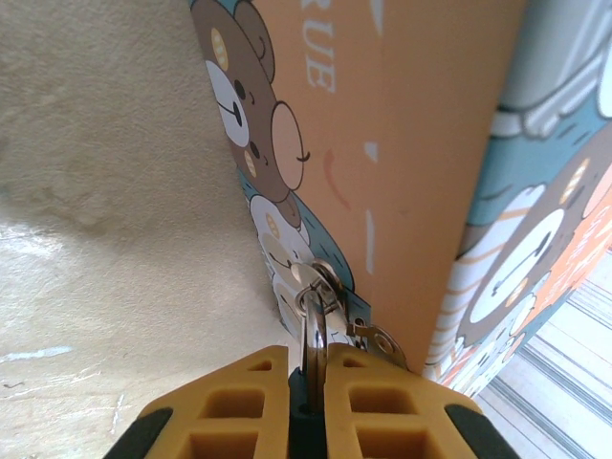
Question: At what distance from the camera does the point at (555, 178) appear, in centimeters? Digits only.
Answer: 4.9

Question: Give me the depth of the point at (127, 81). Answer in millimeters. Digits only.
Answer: 78

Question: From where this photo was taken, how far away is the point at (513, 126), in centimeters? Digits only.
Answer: 3.5

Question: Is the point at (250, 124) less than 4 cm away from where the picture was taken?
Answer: no

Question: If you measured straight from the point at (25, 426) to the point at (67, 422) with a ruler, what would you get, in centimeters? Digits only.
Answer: 1.2

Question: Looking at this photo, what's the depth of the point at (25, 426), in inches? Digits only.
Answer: 4.4

